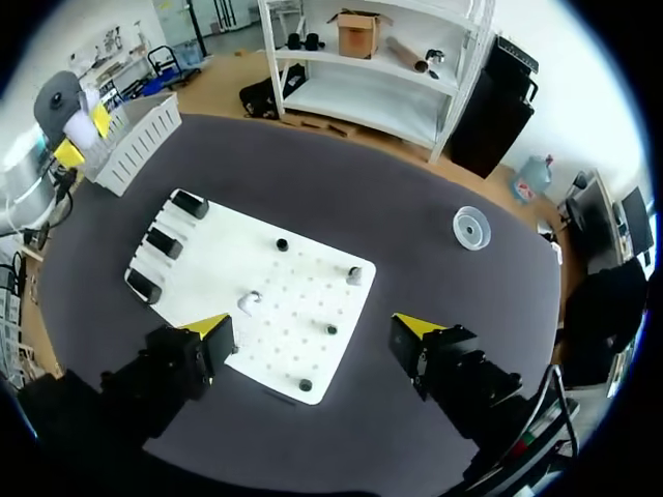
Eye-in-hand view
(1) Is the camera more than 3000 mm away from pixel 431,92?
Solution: No.
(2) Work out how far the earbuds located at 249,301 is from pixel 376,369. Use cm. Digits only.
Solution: 14.1
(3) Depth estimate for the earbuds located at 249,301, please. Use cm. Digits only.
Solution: 18.1
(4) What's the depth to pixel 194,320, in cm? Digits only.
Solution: 20.1
